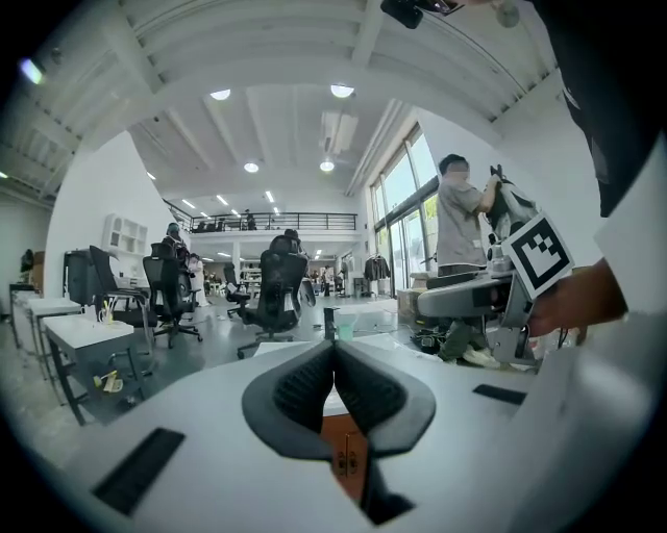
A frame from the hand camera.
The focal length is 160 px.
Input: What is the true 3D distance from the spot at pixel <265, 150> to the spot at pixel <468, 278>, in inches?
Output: 284.9 inches
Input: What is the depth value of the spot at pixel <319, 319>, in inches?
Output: 116.7 inches
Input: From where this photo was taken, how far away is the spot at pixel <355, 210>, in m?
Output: 7.329 metres
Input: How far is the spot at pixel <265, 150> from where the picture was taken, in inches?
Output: 201.6 inches
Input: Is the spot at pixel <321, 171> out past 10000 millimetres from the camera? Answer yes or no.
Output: No
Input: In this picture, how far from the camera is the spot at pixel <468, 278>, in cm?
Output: 19.6 centimetres
